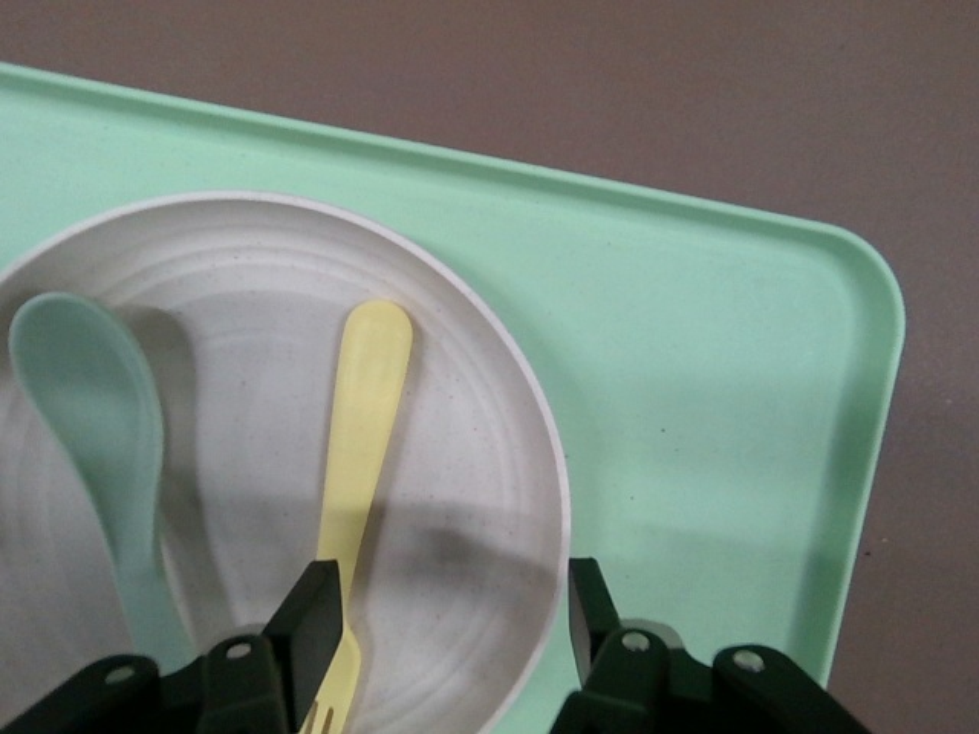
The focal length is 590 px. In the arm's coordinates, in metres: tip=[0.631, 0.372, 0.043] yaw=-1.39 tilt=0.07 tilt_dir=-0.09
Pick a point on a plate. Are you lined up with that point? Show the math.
Plate: at (476, 505)
Going straight down, the gripper lands at: (458, 542)
Offset right in the picture ≈ 0.006 m
Offset up in the picture ≈ 0.012 m
Picture right, in the arm's axes = (cos(yaw), sin(yaw)) = (cos(-1.39), sin(-1.39)) = (0.180, -0.984)
Picture up, in the arm's axes = (-sin(yaw), cos(yaw)) = (0.984, 0.180)
Move = offset right · picture right + offset up · picture up = 0.006 · (0.180, -0.984) + 0.012 · (0.984, 0.180) = (0.013, -0.004) m
Target = tip + move = (0.631, 0.372) + (0.013, -0.004) = (0.644, 0.368) m
Length of the move = √(0.013² + (-0.004)²) = 0.014 m
Lined up (within 0.02 m)? 0.014 < 0.02, so yes
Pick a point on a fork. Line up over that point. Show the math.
Fork: at (360, 457)
Going straight down, the gripper lands at: (458, 542)
Offset right in the picture ≈ -0.030 m
Offset up in the picture ≈ 0.031 m
Picture right, in the arm's axes = (cos(yaw), sin(yaw)) = (cos(-1.39), sin(-1.39)) = (0.180, -0.984)
Picture up, in the arm's axes = (-sin(yaw), cos(yaw)) = (0.984, 0.180)
Move = offset right · picture right + offset up · picture up = -0.030 · (0.180, -0.984) + 0.031 · (0.984, 0.180) = (0.025, 0.035) m
Target = tip + move = (0.631, 0.372) + (0.025, 0.035) = (0.656, 0.407) m
Length of the move = √(0.025² + 0.035²) = 0.043 m
Lined up before the move (within 0.02 m)? 0.043 ≥ 0.02, so no
